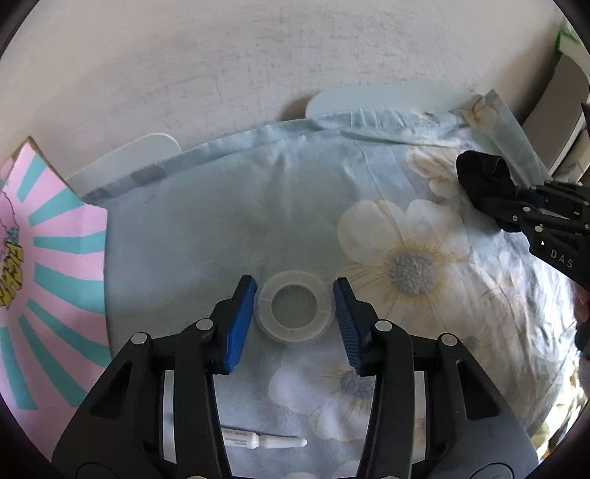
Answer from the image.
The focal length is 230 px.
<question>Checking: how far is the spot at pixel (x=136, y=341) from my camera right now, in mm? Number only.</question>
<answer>66</answer>
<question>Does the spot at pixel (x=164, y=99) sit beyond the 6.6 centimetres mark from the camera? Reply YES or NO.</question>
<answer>YES</answer>
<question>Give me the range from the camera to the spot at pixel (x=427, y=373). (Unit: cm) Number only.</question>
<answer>6.5</answer>
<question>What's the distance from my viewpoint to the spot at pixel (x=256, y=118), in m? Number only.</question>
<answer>0.188</answer>
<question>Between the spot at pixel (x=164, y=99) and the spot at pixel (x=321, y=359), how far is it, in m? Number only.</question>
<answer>0.233</answer>
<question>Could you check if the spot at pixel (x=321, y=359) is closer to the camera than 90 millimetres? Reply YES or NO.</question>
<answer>NO</answer>
